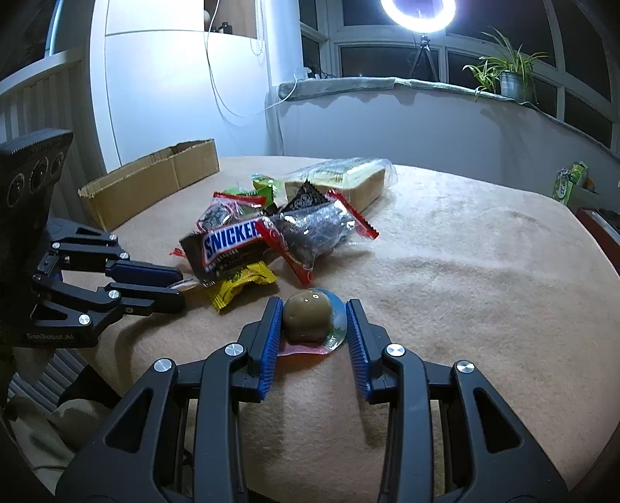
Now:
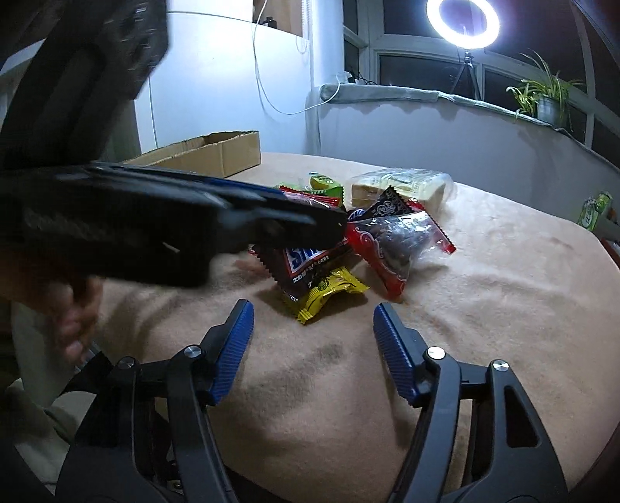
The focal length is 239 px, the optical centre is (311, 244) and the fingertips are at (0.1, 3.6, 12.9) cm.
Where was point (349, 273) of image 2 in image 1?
[266, 266]
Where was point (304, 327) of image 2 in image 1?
[221, 317]
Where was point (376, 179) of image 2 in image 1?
[304, 174]
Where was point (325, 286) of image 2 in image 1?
[237, 278]
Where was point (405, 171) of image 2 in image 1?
[343, 162]
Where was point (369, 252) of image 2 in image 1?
[279, 246]
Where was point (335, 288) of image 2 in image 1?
[244, 279]
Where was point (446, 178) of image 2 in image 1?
[384, 163]
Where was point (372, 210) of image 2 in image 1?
[290, 205]
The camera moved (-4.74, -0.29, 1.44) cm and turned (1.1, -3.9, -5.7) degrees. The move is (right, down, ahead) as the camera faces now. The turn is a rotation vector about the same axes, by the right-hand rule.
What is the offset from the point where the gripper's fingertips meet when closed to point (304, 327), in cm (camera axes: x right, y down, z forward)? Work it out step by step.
Match in image 1: (221, 317)
Lens distortion: too large to triangulate
Depth by eye: about 12.3 cm
Right of the camera: about -0.4 cm
Down from the camera: about 4.5 cm
From the fingertips = (right, down, depth) - fingertips = (-0.4, 4.5, 12.3) - (0.1, 3.6, 12.9) = (-0.5, 0.9, -0.6) cm
Between the fingers? yes
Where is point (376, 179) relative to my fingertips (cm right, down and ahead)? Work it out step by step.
Match in image 1: (304, 174)
Lens distortion: small
Corrected for the turn = (304, 174) rotated by (-1.1, 3.9, 5.7) degrees = (327, 179)
Parallax in x = 327 - 376 = -49 px
Pixels from centre = 327 - 311 = 16 px
Depth = (focal length * move right - pixels from centre * move ahead) / parallax = (239 * (-4.74) - 16 * 1.44) / (-49) = (-1132.86 - 23.04) / (-49) = -1155.9 / (-49) = 23.6 cm
Right of the camera: about 6.8 cm
Down from the camera: about -6.8 cm
From the fingertips = (right, down, depth) - fingertips = (6.8, -6.8, 23.6) - (0.1, 3.6, 12.9) = (6.7, -10.4, 10.7) cm
Between the fingers? no
